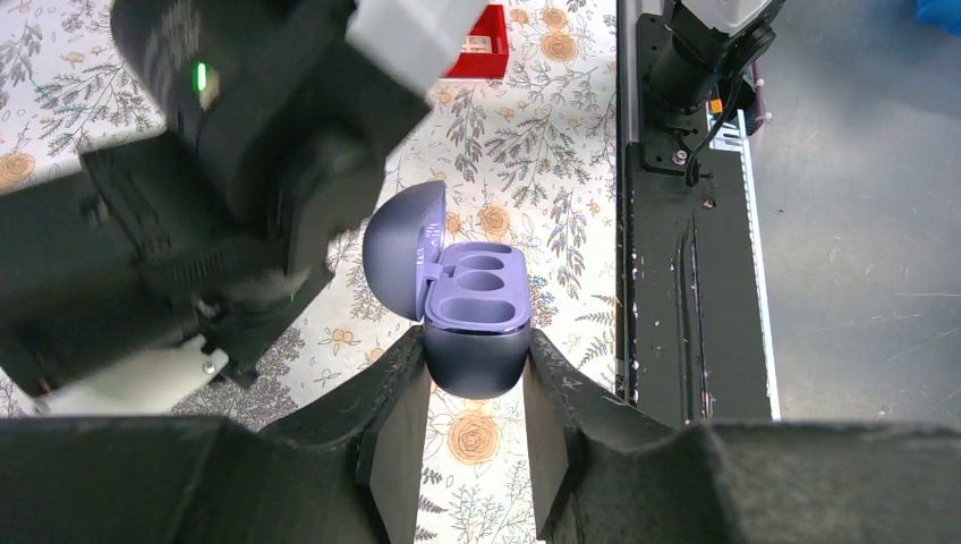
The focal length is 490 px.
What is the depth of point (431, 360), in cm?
12.0
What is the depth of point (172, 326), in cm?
18.6
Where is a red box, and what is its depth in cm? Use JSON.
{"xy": [478, 65], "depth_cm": 47.7}
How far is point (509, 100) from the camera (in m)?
0.49
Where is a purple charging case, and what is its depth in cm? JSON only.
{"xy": [455, 286], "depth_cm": 12.8}
